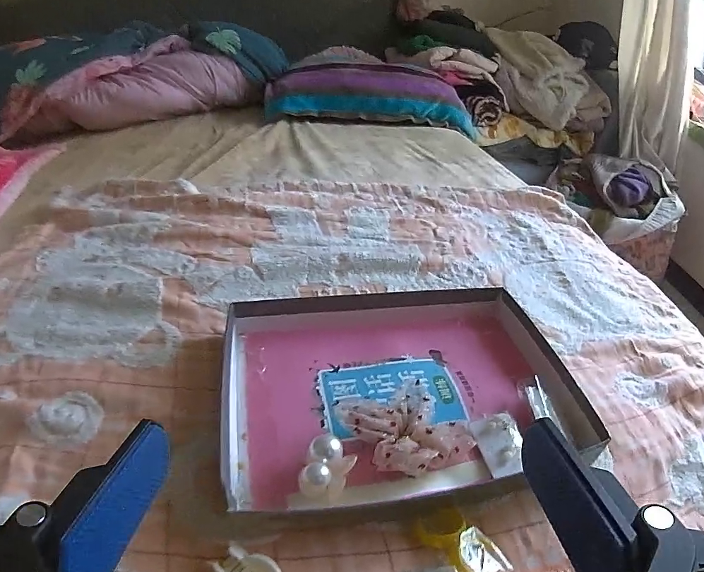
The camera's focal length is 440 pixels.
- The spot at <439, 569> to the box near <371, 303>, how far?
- 27.7 cm
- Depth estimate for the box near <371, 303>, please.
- 45.1 cm
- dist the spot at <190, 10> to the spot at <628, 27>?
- 191.4 cm
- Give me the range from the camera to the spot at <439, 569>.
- 22.8 cm
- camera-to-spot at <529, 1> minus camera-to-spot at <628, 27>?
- 56.2 cm
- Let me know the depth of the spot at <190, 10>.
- 156.7 cm
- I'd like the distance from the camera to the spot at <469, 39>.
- 161.6 cm
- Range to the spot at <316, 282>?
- 51.5 cm
